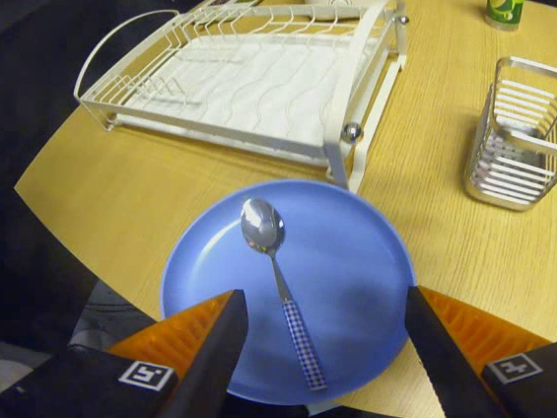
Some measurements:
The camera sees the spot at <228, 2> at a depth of 56 cm.
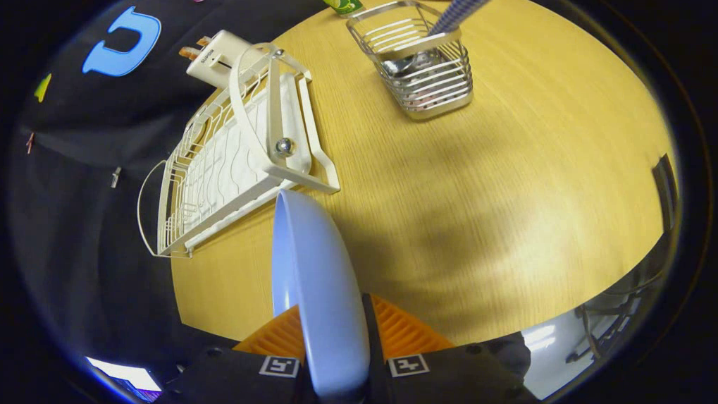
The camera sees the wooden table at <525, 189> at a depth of 15 cm.
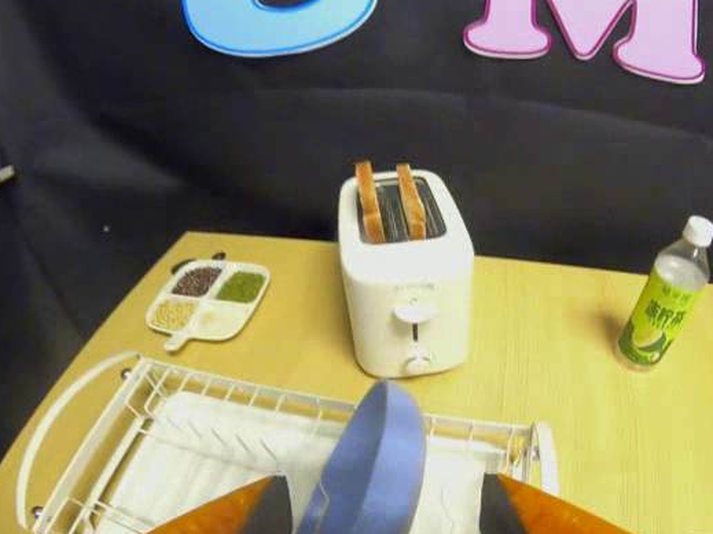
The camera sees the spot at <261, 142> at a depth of 65 cm.
